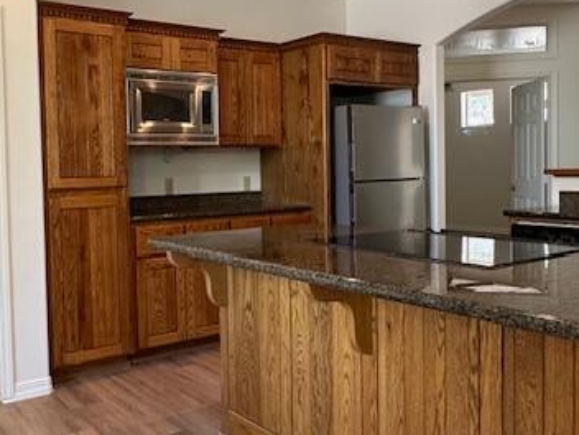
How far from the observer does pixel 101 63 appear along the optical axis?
350 cm

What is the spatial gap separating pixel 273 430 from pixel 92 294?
161 centimetres

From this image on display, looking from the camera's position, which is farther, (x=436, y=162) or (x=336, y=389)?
(x=436, y=162)

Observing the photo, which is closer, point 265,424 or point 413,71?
point 265,424

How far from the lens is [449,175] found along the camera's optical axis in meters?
7.52

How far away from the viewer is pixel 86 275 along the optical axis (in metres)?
3.52

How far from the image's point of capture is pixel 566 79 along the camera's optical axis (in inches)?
261

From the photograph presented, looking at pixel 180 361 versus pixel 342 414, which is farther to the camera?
pixel 180 361

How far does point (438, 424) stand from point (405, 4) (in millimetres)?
3942

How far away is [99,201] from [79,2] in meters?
1.47

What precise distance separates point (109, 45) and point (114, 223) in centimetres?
111

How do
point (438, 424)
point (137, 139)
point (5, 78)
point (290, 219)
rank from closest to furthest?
point (438, 424) < point (5, 78) < point (137, 139) < point (290, 219)

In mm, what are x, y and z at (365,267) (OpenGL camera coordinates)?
(221, -146, -1789)

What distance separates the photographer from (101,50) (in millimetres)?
3487

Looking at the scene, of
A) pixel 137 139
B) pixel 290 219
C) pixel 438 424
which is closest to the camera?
pixel 438 424

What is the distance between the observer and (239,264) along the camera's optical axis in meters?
2.01

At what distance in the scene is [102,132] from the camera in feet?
11.6

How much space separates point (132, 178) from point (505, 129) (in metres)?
4.71

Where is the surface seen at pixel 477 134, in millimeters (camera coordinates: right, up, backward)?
(2252, 1019, -7357)

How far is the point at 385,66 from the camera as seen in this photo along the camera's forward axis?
4777mm

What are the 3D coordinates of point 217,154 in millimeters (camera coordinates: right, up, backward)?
(-598, 526, -4804)

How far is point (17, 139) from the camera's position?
3106mm

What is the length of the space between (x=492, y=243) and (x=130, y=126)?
8.07ft
